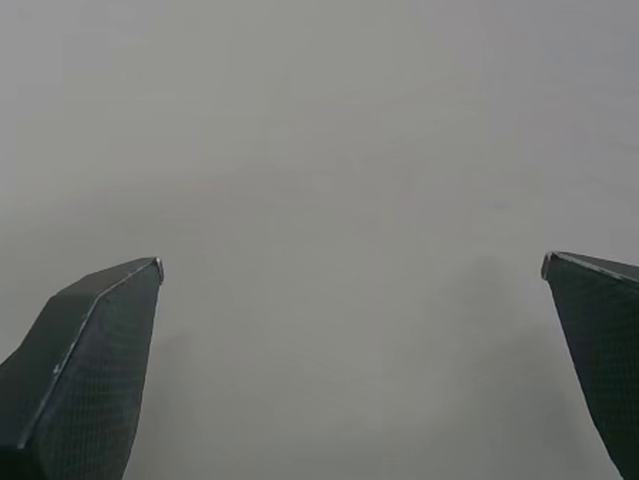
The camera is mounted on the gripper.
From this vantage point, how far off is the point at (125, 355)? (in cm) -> 8.0 cm
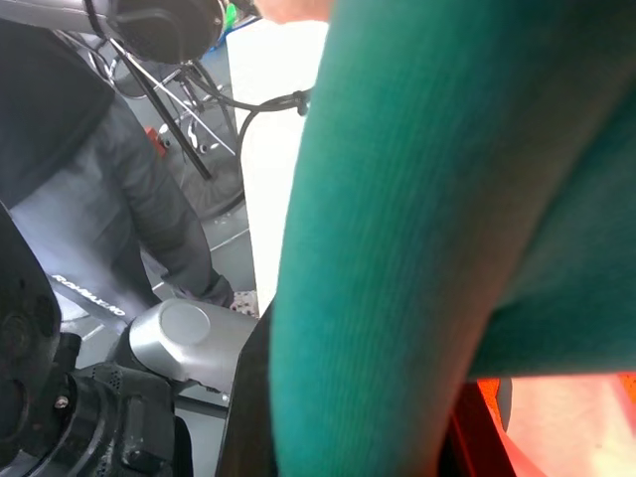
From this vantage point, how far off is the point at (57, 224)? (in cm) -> 64.5 cm
